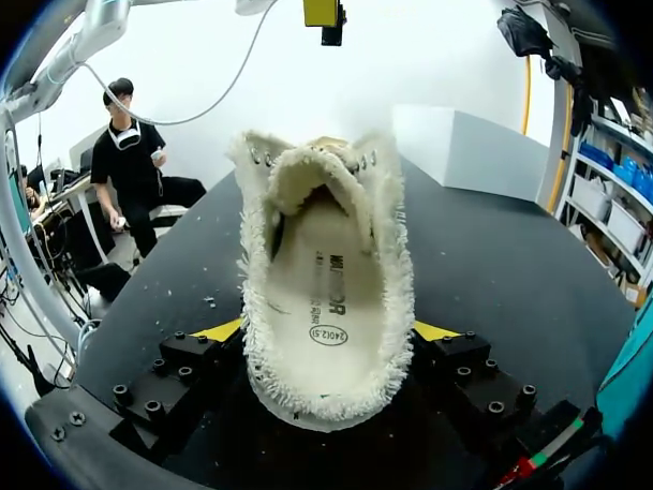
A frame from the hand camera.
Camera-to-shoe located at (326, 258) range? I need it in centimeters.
about 14.0 cm
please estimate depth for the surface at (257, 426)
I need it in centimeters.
about 7.7 cm
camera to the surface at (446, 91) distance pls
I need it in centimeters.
about 113.9 cm
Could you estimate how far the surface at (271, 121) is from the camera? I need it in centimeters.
about 129.9 cm
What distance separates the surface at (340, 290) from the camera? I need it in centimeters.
about 12.2 cm
